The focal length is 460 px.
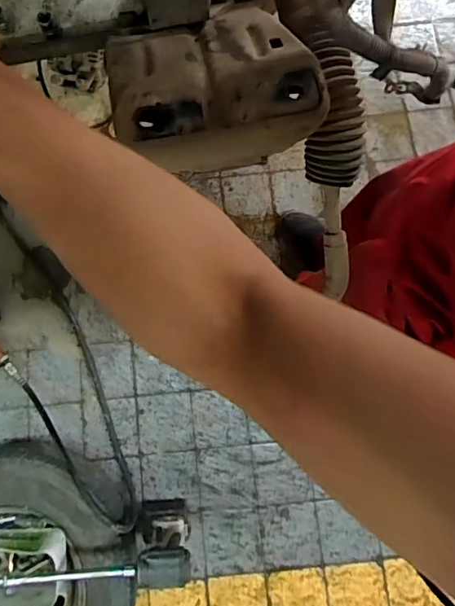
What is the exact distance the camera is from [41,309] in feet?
4.708

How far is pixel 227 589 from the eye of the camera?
1.541 m

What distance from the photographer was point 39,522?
48.97 inches

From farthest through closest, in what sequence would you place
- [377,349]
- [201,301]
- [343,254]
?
[343,254] > [201,301] > [377,349]

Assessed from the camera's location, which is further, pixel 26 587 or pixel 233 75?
pixel 26 587

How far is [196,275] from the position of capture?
262mm

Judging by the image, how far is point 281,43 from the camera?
0.366 metres

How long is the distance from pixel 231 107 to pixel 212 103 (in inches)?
0.63

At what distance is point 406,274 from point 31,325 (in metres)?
1.208

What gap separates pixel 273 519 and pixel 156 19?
1409 millimetres

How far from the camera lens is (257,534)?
1508mm

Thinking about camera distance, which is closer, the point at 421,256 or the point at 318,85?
the point at 318,85

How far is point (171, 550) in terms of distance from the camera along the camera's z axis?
50.50 inches

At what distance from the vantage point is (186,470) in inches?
58.46

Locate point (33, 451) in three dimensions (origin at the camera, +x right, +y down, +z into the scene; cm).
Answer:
(-52.5, 36.9, 133.1)

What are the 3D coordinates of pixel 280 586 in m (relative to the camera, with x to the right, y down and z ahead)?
(0.140, 0.758, 1.551)

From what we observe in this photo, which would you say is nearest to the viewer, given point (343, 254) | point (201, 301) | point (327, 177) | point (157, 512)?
point (201, 301)

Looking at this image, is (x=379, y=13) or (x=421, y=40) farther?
(x=421, y=40)

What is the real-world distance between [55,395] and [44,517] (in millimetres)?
305

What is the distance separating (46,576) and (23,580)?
54 mm

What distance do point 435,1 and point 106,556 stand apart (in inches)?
77.23

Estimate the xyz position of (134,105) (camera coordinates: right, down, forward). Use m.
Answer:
(-0.076, -0.165, 0.351)

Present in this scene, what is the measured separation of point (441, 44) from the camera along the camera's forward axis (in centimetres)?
147.7
